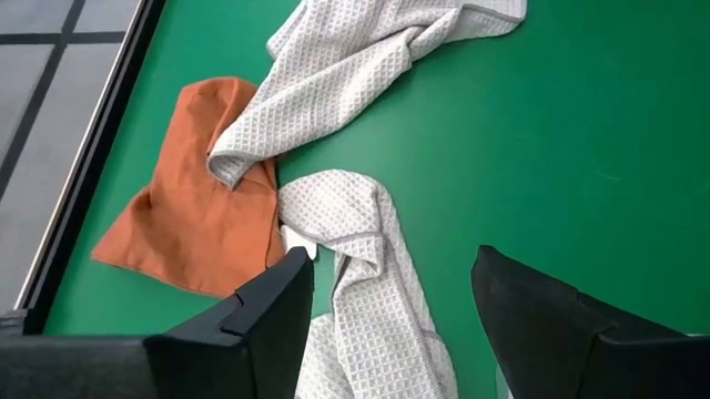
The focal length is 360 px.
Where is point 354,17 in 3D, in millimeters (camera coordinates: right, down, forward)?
(-4, -205, 395)

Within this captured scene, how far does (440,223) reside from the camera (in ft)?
1.19

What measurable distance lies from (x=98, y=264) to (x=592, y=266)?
0.51 metres

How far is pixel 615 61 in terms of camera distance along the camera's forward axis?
40.4 centimetres

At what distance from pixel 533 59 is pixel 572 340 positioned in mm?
438

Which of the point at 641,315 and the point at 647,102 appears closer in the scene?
the point at 641,315

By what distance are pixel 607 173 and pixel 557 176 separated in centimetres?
4.9

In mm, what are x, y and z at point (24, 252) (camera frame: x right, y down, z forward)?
(-1285, 190, 1369)

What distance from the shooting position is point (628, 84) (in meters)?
0.39

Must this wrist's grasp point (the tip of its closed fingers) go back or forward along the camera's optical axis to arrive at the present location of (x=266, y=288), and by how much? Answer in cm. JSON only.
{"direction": "back", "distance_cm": 3.3}

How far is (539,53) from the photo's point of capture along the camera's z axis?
1.376 ft

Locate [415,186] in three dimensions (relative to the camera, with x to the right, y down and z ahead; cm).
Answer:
(6.0, -1.7, 38.0)

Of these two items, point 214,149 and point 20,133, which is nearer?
point 214,149

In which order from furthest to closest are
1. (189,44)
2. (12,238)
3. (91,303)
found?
(12,238)
(189,44)
(91,303)

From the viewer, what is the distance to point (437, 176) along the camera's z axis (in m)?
0.38

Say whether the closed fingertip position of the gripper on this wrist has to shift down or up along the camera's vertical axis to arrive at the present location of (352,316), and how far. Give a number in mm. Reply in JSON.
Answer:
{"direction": "down", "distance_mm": 82}

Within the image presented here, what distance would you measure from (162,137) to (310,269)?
42.9cm

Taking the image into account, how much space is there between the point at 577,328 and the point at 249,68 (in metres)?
0.48

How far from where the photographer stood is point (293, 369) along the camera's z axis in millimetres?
85

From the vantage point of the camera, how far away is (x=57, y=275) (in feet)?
1.28

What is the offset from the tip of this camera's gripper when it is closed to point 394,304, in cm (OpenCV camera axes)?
(2.3, 7.3, 21.7)

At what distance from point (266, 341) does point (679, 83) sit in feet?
1.67

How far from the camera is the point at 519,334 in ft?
0.26

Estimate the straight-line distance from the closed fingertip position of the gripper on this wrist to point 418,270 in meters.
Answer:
0.25

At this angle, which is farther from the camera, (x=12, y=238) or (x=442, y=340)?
(x=12, y=238)

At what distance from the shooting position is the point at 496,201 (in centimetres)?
36.4

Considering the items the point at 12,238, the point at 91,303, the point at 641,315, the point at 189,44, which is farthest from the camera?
the point at 12,238
